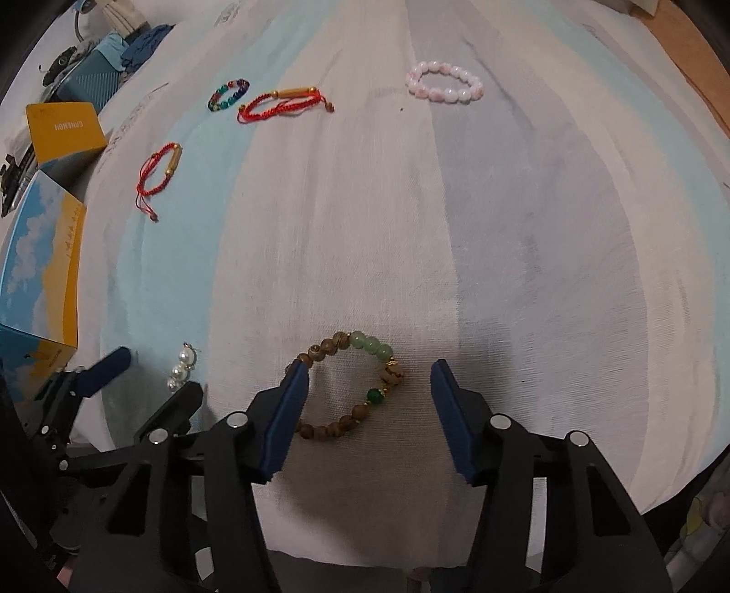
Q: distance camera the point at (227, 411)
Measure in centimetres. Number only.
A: 14.0
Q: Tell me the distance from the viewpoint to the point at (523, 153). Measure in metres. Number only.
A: 0.162
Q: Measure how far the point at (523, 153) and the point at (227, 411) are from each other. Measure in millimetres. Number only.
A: 259
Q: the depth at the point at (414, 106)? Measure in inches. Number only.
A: 7.2
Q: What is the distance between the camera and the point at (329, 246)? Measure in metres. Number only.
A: 0.158
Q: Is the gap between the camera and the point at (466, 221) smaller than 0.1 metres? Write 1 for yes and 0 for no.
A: 0
